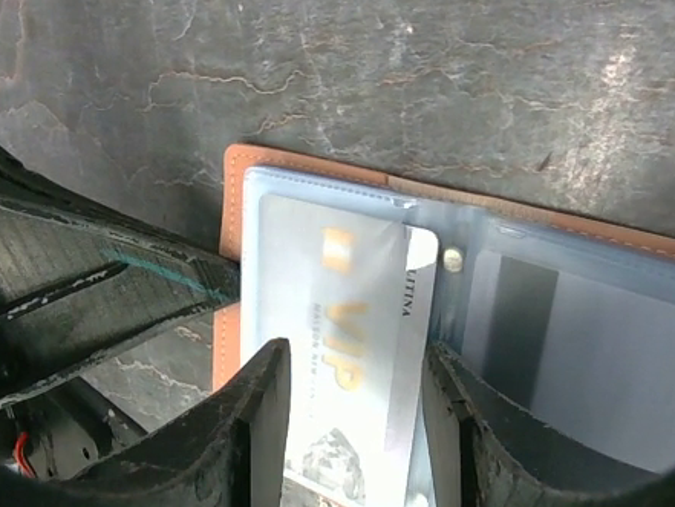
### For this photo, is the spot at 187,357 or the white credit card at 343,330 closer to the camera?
the white credit card at 343,330

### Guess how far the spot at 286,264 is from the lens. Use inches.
6.7 inches

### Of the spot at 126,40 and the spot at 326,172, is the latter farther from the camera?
no

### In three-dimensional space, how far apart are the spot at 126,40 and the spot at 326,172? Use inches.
3.9 inches

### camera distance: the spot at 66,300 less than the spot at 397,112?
no

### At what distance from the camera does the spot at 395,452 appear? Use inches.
6.3 inches

